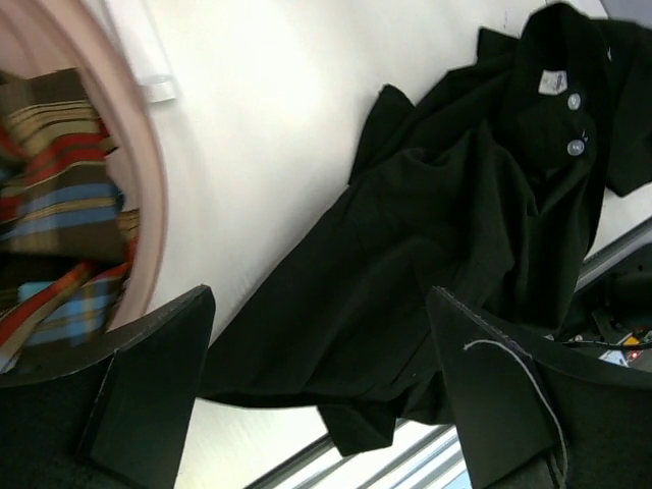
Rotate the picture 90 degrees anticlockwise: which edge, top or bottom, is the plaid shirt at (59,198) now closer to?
bottom
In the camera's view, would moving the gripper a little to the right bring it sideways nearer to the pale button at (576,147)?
yes
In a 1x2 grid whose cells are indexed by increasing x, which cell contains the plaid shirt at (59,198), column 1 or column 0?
column 0
